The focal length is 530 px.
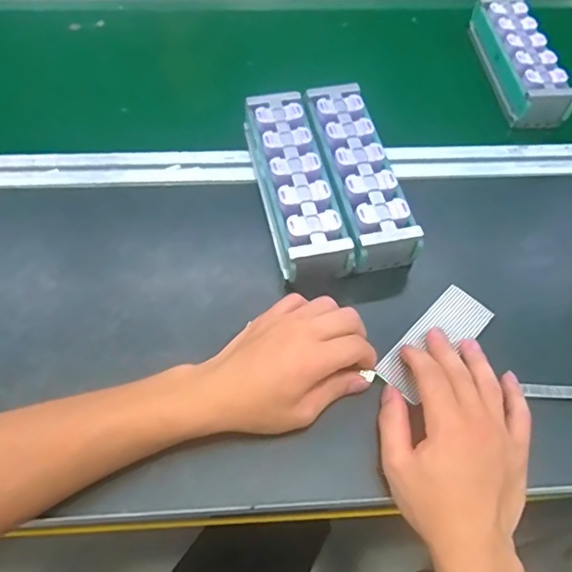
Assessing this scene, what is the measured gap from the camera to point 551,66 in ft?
1.88

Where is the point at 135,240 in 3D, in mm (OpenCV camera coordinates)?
(-134, -41, 469)

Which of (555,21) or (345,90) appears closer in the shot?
(345,90)

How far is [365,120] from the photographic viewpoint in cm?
49.1

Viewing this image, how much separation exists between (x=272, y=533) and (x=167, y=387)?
0.901 feet

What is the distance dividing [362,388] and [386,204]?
0.16 meters

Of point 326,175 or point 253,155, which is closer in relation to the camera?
point 326,175

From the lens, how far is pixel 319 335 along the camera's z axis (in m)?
0.37

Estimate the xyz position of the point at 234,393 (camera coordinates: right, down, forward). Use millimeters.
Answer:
(-34, 71, 346)

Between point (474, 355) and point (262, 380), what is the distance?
0.17 m

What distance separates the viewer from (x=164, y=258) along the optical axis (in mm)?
462

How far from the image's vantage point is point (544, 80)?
1.835ft

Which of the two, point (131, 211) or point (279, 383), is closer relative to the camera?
point (279, 383)

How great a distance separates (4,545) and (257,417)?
0.89m

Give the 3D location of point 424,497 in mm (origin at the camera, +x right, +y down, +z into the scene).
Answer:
(89, 135, 336)

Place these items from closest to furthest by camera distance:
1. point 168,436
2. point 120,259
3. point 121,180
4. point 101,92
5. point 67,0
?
point 168,436 < point 120,259 < point 121,180 < point 67,0 < point 101,92

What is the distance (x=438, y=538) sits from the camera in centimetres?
32.4

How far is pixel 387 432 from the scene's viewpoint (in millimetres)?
366

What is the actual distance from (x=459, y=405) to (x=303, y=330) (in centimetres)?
11.7

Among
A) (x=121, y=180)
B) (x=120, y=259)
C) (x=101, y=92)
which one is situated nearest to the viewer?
(x=120, y=259)

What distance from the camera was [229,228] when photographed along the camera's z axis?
0.47 m

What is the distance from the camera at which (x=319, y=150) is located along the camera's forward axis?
48.5 centimetres

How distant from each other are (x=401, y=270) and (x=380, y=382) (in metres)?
0.12
